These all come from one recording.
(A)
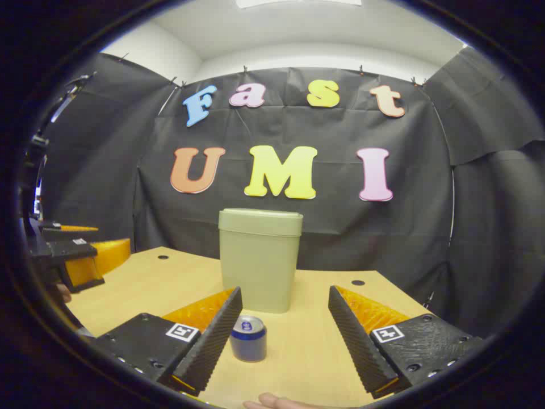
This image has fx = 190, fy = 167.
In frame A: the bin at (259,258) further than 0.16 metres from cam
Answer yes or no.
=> yes
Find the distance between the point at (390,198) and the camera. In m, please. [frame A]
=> The point at (390,198) sits about 0.722 metres away.
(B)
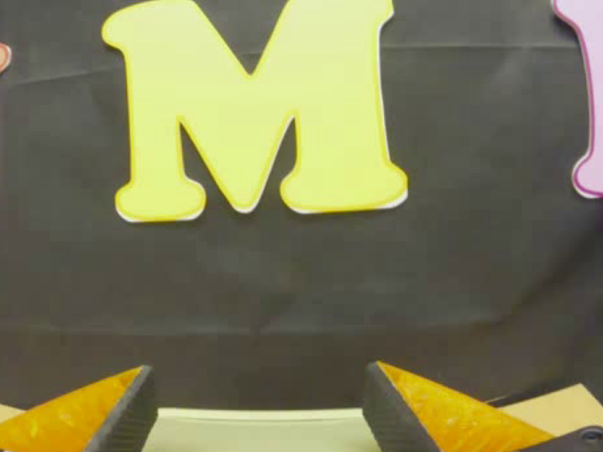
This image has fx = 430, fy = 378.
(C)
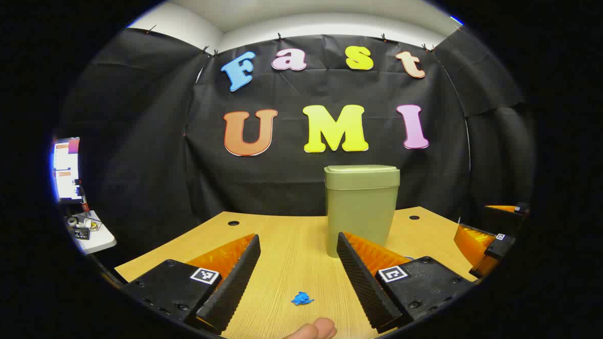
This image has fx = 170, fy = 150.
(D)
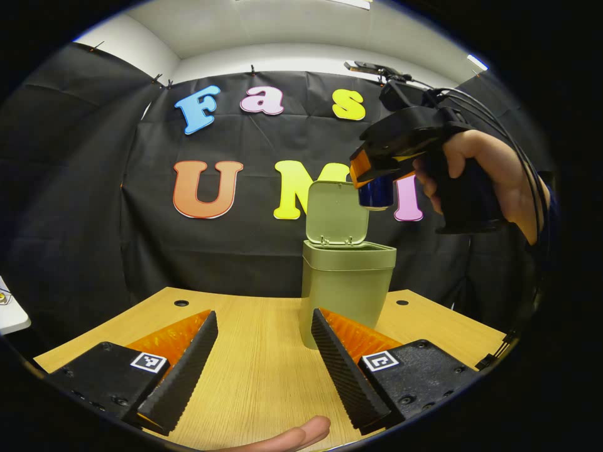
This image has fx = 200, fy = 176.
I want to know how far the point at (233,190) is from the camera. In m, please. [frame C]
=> It's 0.784 metres away.
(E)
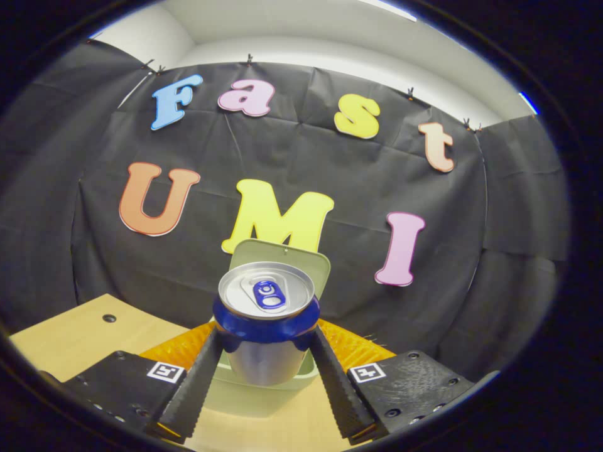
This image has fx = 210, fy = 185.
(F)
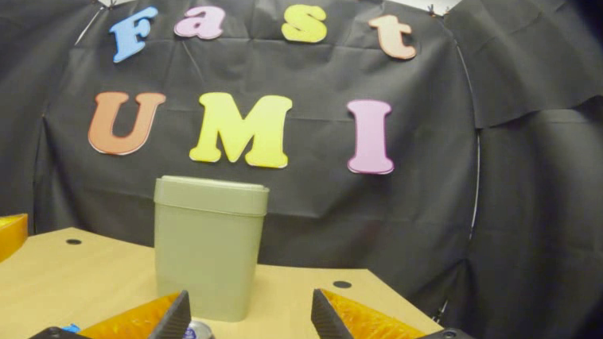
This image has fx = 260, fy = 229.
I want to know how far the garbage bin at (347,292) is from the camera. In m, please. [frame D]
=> It's 0.353 metres away.
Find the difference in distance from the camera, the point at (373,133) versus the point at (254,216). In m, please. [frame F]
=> My estimate is 0.476 metres.
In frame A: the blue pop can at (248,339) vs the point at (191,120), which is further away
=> Probably the point at (191,120).
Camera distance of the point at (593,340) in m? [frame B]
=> It's roughly 0.527 metres from the lens.
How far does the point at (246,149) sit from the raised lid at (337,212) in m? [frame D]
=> approx 0.527 metres
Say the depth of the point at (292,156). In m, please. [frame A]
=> 0.883 metres.
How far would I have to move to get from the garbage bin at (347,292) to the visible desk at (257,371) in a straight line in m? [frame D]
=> Looks like 0.243 metres.
